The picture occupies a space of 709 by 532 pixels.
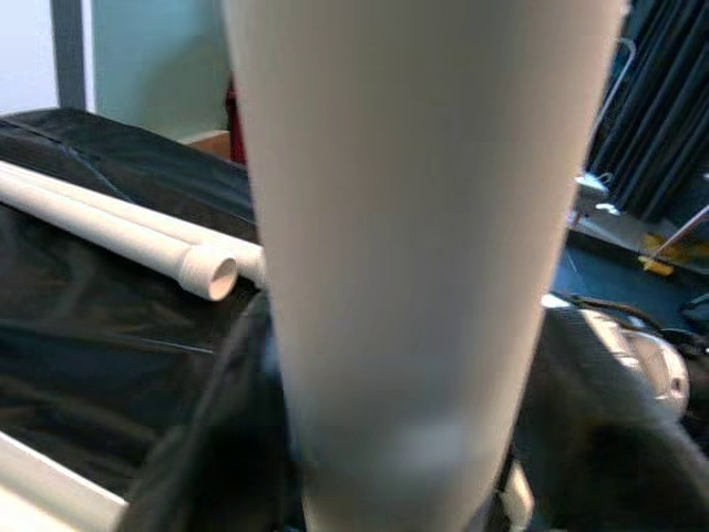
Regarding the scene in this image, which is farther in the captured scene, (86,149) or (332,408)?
(86,149)

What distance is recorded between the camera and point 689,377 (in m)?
0.283

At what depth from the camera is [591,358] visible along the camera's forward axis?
64 millimetres

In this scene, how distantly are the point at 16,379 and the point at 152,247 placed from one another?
167 mm

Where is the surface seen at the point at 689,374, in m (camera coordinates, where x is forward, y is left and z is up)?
(0.284, -0.212, -0.069)

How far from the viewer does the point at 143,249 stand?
1.401ft

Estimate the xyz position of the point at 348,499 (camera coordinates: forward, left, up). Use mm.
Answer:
(67, 2, -35)

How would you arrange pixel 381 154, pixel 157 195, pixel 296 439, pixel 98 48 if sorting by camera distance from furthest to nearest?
pixel 98 48 → pixel 157 195 → pixel 296 439 → pixel 381 154

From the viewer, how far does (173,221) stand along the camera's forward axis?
469mm

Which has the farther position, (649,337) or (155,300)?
(155,300)

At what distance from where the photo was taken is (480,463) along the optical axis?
0.065 meters

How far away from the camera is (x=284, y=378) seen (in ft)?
0.205

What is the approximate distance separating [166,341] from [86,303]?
0.084m

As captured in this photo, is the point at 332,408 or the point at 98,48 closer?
the point at 332,408

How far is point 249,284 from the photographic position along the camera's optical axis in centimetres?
45.3

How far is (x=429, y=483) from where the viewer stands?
2.49 inches

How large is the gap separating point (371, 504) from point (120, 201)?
518 mm

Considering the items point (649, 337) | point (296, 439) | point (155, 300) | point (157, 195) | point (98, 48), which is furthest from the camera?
point (98, 48)

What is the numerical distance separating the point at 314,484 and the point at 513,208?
0.052 m

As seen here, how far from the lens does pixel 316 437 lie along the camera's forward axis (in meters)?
0.063

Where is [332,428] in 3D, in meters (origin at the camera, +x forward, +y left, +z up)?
(0.060, 0.004, -0.022)

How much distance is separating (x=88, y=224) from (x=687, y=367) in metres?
0.527

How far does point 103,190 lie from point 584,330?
0.605m
